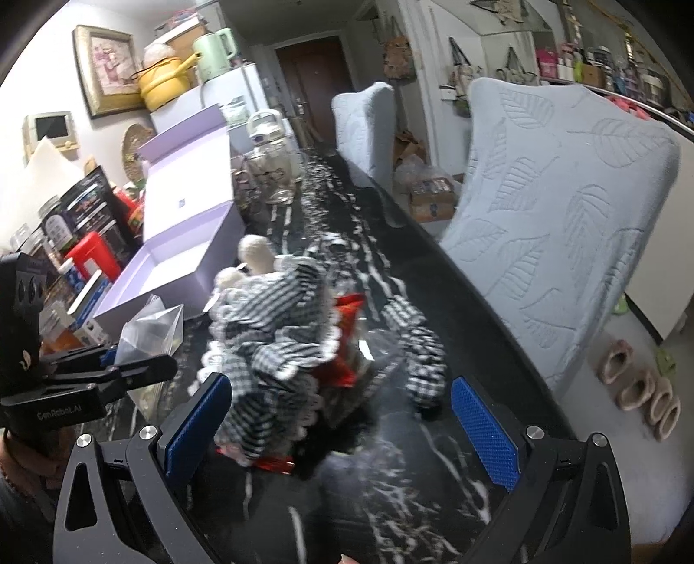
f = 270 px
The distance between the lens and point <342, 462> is 14.6 centimeters.
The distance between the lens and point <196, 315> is 29.4 centimeters.
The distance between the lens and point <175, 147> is 45.9 centimeters.
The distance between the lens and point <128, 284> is 36.3 centimeters.
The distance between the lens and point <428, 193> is 158.7 centimeters.
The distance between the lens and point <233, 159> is 47.6 centimeters.
